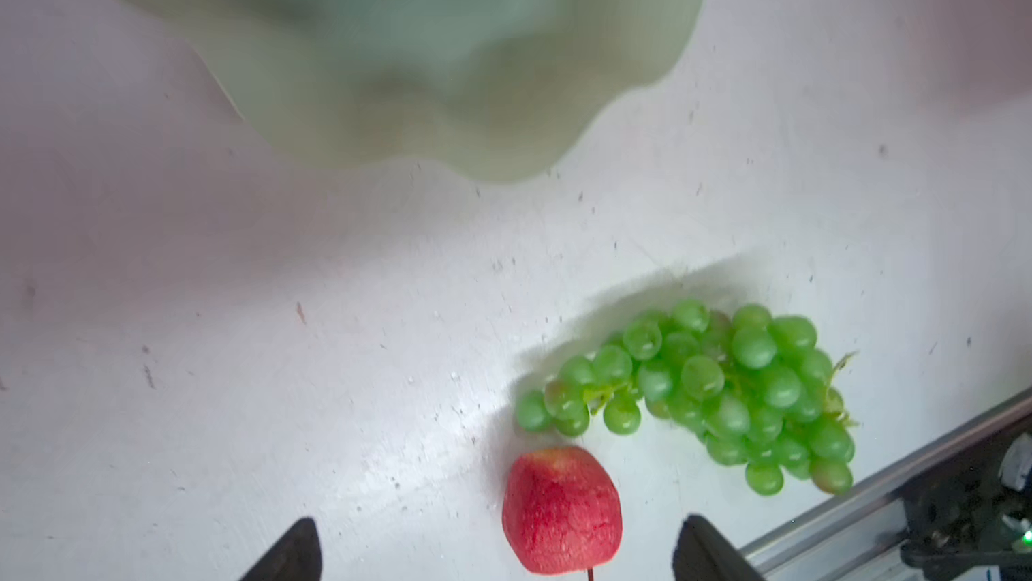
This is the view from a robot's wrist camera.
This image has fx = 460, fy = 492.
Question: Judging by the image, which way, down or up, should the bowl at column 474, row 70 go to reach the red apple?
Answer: Down

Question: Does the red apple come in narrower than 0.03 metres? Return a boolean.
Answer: False

